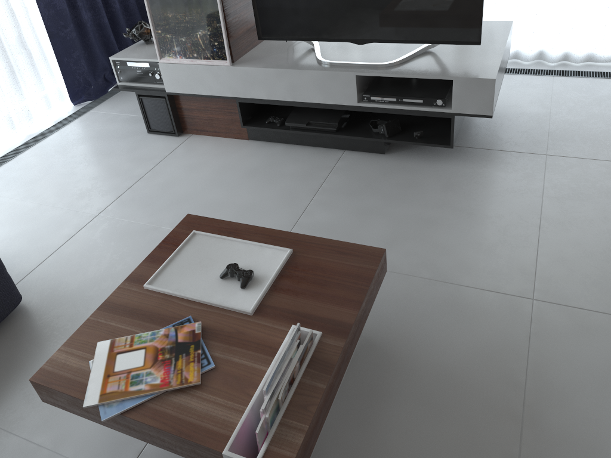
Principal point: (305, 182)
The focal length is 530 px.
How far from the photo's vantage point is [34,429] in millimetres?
1727

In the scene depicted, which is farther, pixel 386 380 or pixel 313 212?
pixel 313 212

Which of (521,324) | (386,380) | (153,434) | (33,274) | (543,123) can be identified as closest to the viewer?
(153,434)

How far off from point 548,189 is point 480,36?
80cm

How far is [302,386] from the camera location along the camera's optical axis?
1352mm

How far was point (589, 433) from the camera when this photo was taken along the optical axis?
1.51 meters

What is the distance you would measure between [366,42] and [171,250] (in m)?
1.55

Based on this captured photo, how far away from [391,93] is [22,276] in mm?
1967

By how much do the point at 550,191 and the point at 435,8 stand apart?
1034mm

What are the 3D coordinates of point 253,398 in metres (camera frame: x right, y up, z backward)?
(-0.13, -0.55, -1.33)

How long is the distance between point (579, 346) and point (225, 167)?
1974 mm

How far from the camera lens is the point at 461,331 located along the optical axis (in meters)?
1.86

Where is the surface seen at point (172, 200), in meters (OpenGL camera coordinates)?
(-0.71, -0.10, -2.80)

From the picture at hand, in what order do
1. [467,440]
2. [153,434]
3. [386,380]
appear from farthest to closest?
[386,380] → [467,440] → [153,434]

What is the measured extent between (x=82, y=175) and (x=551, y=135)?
107 inches

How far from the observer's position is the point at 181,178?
9.79 ft

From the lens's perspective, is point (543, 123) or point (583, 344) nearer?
point (583, 344)

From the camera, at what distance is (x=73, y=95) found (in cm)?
411

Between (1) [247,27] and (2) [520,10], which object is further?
(2) [520,10]

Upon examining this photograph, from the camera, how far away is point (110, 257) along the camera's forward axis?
244 centimetres

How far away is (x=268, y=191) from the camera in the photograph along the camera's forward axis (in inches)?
109

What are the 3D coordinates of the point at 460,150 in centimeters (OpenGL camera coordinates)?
(85, 17, -289)

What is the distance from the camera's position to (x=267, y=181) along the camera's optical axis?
9.34 feet
